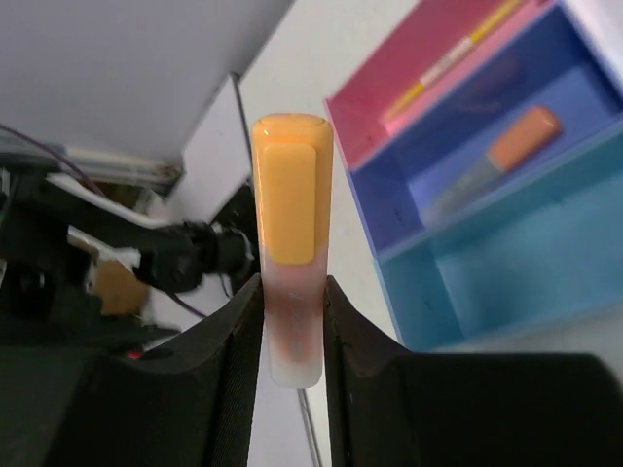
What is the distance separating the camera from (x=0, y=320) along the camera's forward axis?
23.3 cm

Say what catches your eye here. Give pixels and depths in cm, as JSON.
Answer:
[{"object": "dark blue bin", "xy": [458, 165], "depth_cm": 30.4}, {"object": "light blue bin", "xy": [545, 253], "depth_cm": 25.5}, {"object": "orange highlighter", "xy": [290, 215], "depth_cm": 11.3}]

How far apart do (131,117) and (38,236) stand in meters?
0.459

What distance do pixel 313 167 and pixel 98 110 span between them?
0.666 m

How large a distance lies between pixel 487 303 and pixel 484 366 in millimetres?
280

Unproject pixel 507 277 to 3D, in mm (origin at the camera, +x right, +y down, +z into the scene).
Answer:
(141, 28, 273)

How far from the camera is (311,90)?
0.463 metres

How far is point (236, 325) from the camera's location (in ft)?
0.301

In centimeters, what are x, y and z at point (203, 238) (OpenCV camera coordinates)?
(-13.1, -0.1, 46.2)

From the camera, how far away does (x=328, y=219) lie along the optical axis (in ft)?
0.395

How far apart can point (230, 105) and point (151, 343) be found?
44.7 cm

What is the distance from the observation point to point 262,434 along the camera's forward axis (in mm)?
513

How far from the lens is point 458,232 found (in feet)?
0.840

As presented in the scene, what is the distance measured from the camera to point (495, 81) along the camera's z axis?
23.6 cm

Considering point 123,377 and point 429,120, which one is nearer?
point 123,377

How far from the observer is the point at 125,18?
19.77 inches

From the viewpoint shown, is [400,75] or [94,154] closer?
[400,75]

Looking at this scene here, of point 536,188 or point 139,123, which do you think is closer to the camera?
point 536,188
